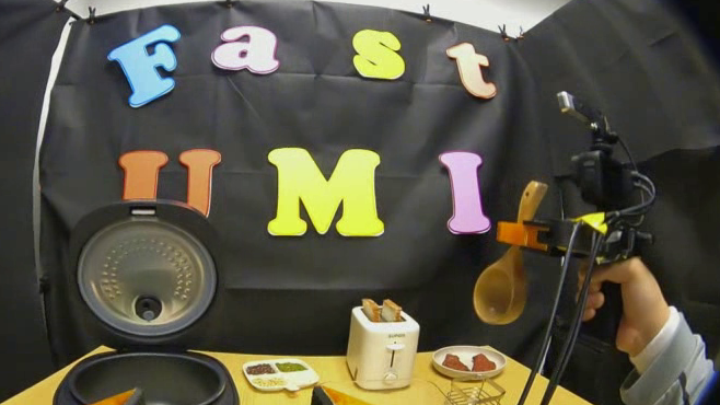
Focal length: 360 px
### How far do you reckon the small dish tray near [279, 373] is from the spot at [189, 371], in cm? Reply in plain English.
From the small dish tray near [279, 373] to the spot at [189, 371] it is 30.9 cm.

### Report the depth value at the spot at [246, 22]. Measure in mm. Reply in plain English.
The spot at [246, 22] lies at roughly 1002 mm from the camera.

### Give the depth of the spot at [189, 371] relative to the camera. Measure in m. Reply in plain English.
The range from the camera to the spot at [189, 371] is 0.371 m.

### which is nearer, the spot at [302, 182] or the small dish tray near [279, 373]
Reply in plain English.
The spot at [302, 182] and the small dish tray near [279, 373] differ in depth, and the closer of them is the small dish tray near [279, 373].

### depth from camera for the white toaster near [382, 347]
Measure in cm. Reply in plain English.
In this image, the depth of the white toaster near [382, 347] is roughly 60.5 cm.

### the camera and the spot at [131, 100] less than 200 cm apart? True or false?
True

